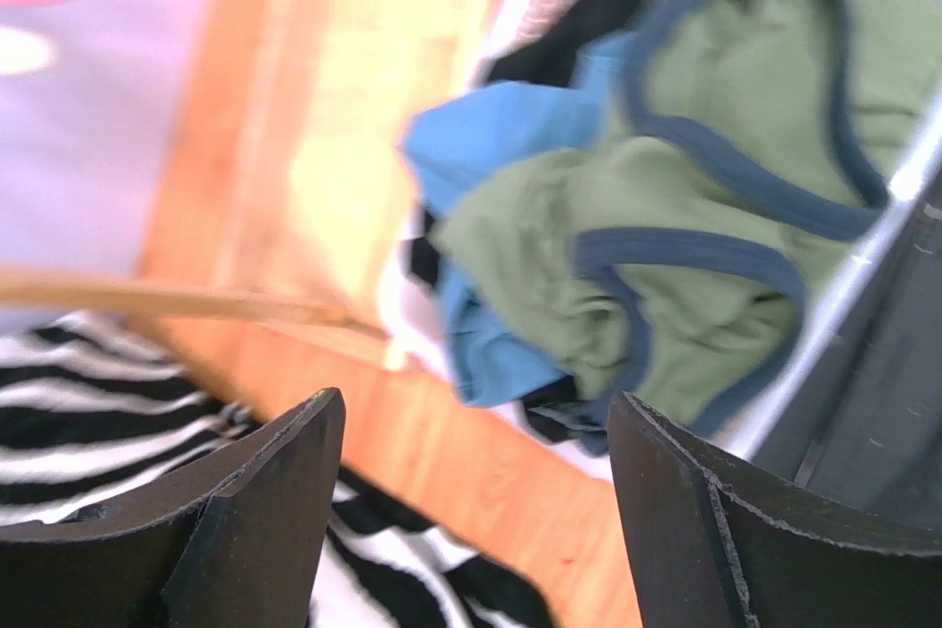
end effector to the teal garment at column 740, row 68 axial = 17 centimetres
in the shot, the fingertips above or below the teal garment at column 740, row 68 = Below
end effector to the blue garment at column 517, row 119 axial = 22 centimetres
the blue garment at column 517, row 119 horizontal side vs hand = Right
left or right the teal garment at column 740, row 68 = Right
